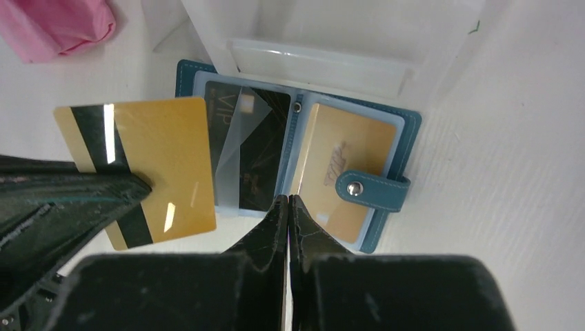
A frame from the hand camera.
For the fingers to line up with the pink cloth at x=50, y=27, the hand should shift 17 centimetres left.
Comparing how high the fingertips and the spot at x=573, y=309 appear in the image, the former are higher.
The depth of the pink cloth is 21 centimetres.
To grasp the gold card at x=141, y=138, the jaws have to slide left.
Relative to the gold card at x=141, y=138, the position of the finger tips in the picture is lower.
